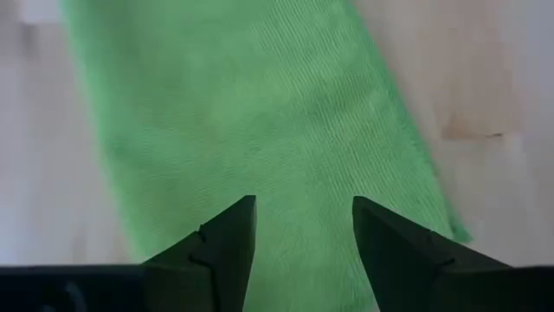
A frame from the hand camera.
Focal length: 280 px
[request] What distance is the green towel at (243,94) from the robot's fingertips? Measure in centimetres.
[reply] 7.2
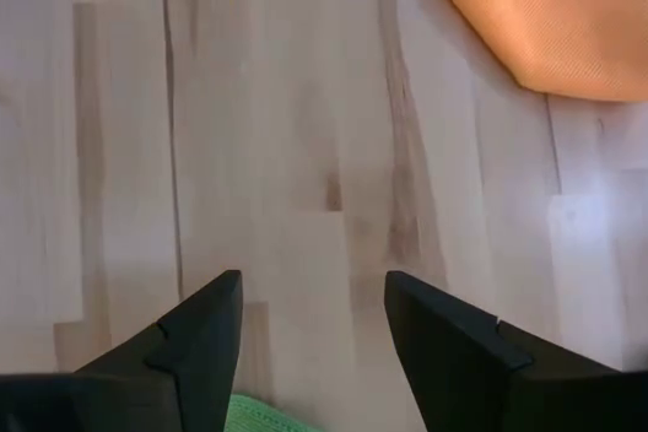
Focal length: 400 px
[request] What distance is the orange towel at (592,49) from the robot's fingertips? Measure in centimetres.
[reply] 24.7
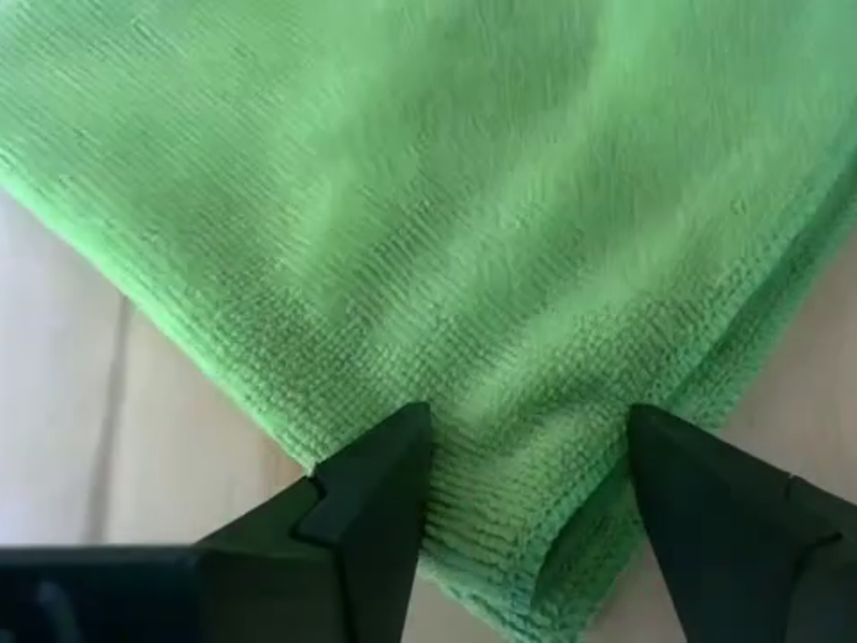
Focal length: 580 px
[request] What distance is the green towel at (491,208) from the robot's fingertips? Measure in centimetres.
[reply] 4.5
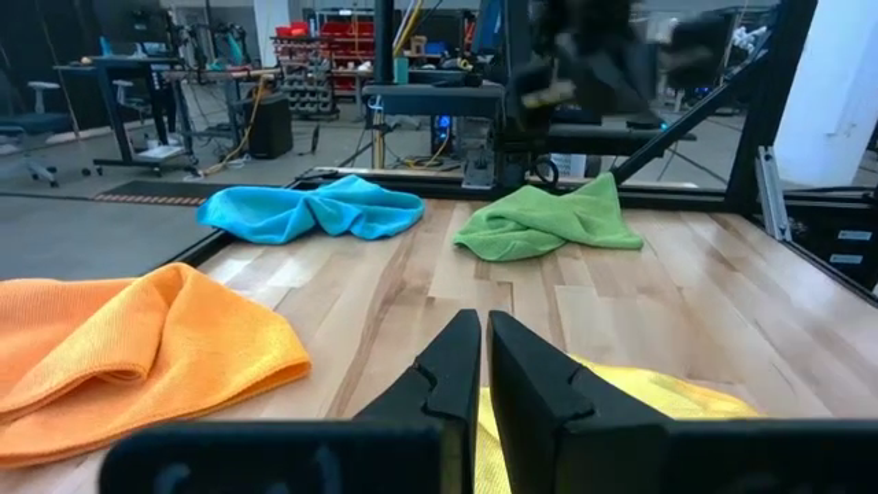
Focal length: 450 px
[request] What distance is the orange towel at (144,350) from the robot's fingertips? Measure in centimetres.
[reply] 27.9
